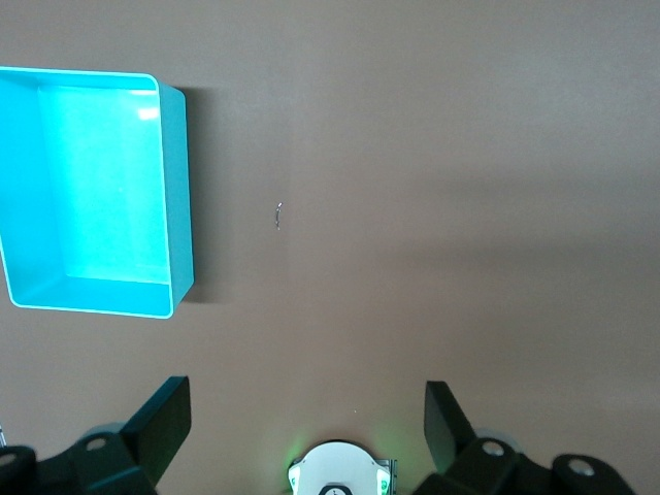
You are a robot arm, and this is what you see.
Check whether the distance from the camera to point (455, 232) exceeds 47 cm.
Yes
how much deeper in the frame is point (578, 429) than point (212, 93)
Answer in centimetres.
13.1
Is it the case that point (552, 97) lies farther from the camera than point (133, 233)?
No
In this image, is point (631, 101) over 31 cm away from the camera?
Yes
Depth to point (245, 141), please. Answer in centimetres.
58.6
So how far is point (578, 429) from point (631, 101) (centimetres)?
54.4
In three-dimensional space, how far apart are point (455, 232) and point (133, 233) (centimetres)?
51.0
